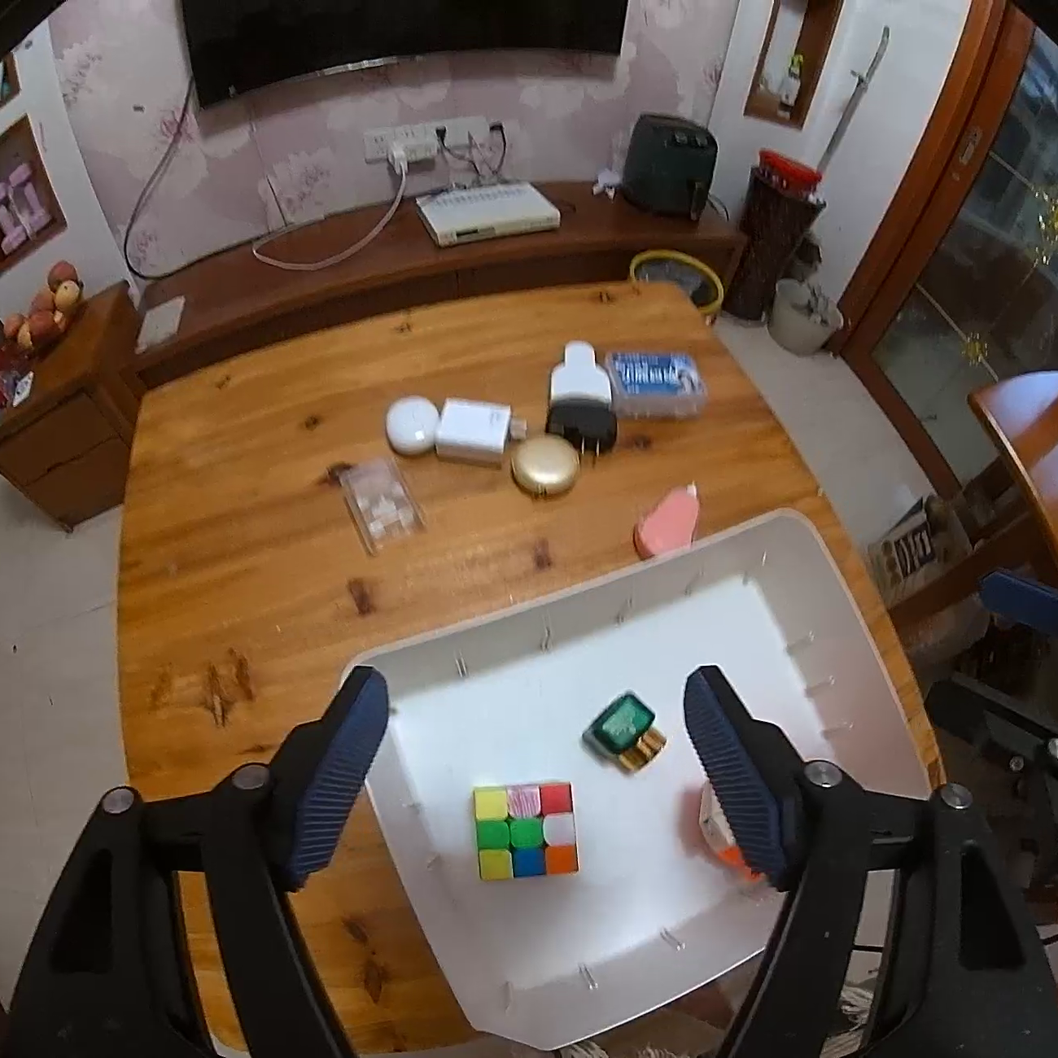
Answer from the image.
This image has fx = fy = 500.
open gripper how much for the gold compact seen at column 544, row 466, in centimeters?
Something like 5.7 cm.
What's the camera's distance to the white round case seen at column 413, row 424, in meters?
I'd say 0.390 m.
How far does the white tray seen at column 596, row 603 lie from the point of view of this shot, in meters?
Approximately 0.298 m.
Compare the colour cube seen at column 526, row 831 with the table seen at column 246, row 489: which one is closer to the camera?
The colour cube is closer.
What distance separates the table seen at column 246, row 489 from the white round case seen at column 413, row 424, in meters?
approx 0.157 m
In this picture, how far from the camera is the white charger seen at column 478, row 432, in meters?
Approximately 0.384 m.
